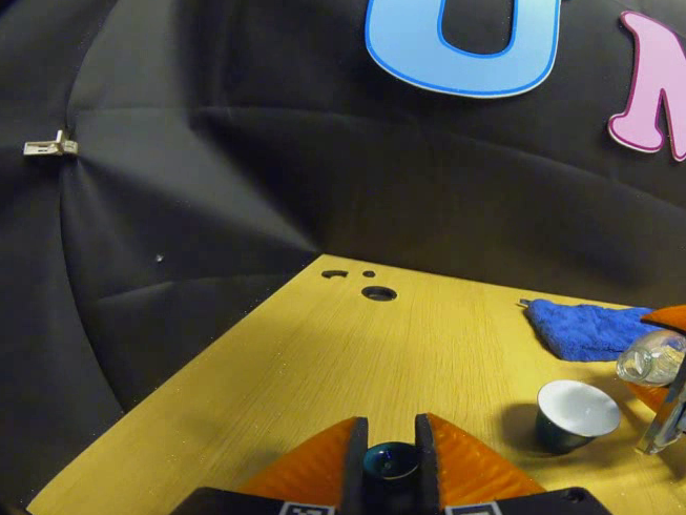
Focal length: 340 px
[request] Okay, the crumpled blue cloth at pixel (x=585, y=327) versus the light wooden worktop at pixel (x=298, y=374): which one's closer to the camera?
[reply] The light wooden worktop.
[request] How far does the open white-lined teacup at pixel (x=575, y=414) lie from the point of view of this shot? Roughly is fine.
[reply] 21 centimeters.
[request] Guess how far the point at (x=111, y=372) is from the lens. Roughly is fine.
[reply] 52 centimeters.
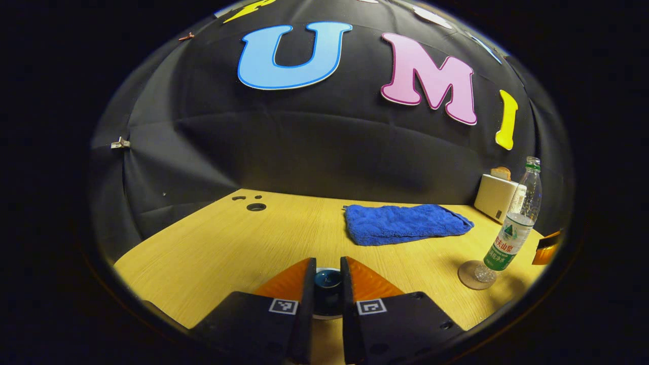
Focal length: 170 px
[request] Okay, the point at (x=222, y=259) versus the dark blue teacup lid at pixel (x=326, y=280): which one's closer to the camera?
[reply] The dark blue teacup lid at pixel (x=326, y=280).
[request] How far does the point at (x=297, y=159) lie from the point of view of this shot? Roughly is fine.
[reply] 45 centimeters.
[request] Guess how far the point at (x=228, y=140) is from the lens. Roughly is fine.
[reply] 43 centimeters.
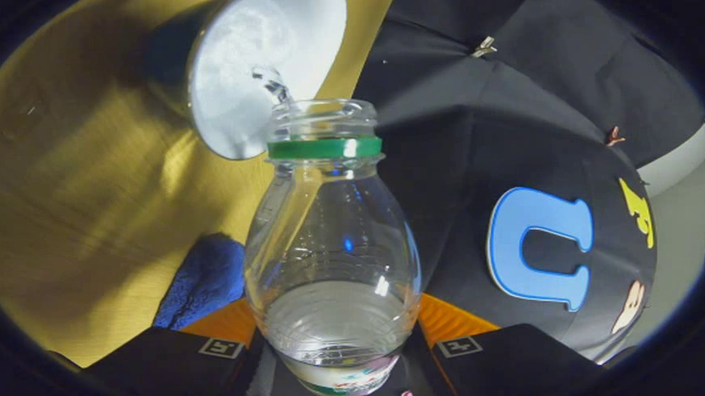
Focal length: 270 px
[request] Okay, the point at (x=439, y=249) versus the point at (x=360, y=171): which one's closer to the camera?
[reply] The point at (x=360, y=171).
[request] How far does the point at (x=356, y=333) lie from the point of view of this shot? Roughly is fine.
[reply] 8 centimeters.
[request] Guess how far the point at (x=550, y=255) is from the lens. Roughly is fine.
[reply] 33 centimeters.
